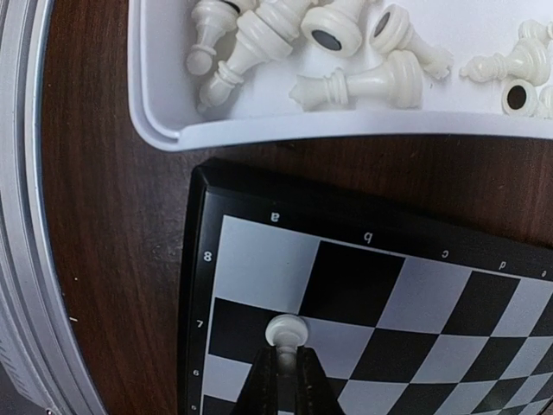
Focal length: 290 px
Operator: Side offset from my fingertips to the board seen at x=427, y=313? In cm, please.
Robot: Maybe 6cm to the right.
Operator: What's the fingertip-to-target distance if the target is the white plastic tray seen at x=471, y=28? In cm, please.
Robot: The fingertips are 14cm from the white plastic tray seen at x=471, y=28.
